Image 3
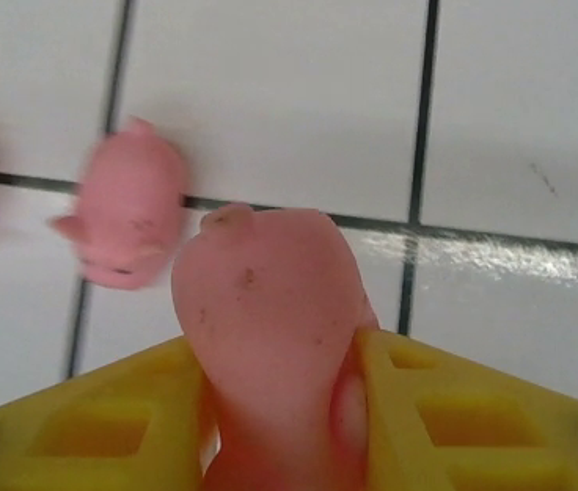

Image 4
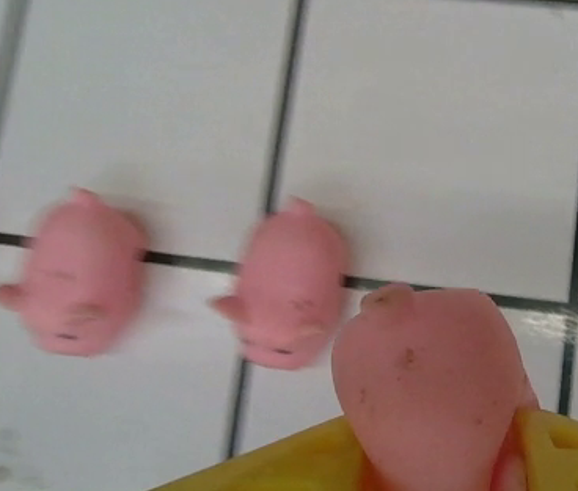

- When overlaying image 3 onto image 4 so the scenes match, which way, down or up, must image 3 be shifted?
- down
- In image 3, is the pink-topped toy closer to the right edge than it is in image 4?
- no
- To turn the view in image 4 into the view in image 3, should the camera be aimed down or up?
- down
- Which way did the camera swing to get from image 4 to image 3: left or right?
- right
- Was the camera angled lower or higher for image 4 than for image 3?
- higher
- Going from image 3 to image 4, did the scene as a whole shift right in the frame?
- yes
